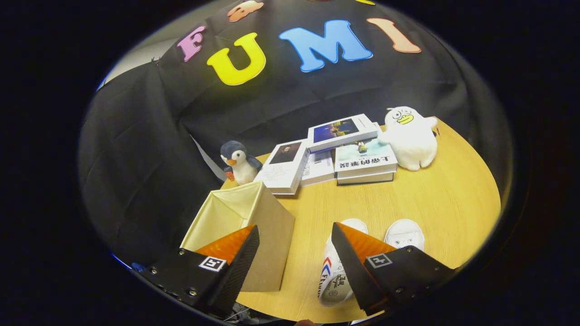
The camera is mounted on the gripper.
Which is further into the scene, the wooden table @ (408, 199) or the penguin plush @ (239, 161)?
penguin plush
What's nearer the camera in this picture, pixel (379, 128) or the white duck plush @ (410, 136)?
white duck plush @ (410, 136)
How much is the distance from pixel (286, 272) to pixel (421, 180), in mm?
438
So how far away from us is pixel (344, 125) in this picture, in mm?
513
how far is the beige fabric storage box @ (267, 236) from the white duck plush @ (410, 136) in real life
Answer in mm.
432
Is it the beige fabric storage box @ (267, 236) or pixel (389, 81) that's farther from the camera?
pixel (389, 81)
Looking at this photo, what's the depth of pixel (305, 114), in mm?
720
